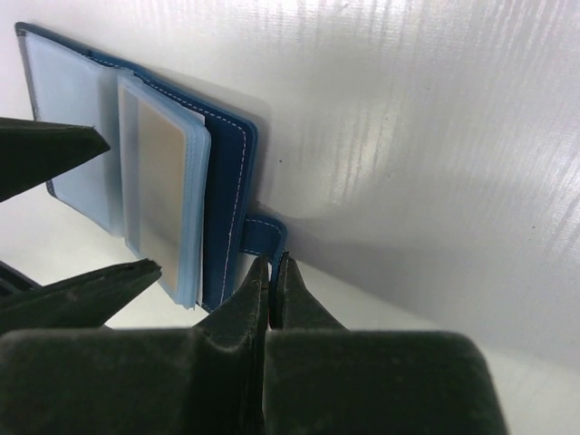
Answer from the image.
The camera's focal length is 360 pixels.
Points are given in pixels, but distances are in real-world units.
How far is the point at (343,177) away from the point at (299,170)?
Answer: 0.018 m
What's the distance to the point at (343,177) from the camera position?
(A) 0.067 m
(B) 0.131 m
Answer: B
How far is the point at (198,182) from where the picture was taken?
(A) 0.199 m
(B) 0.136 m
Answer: B
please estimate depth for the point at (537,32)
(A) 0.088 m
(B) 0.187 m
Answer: A
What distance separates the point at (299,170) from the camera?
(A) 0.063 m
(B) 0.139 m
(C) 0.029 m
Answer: B
